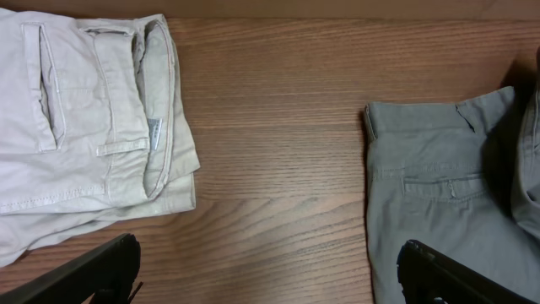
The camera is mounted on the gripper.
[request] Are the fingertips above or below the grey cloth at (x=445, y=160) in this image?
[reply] In the image, the fingertips are below the grey cloth at (x=445, y=160).
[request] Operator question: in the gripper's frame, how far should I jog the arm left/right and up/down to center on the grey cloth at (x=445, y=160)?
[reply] The in-plane displacement from the gripper axis to the grey cloth at (x=445, y=160) amounts to 8.9 inches right and 3.6 inches down.
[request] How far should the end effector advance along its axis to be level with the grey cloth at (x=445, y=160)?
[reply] The remaining forward travel before the fingers are even with the grey cloth at (x=445, y=160) is 9.5 inches.
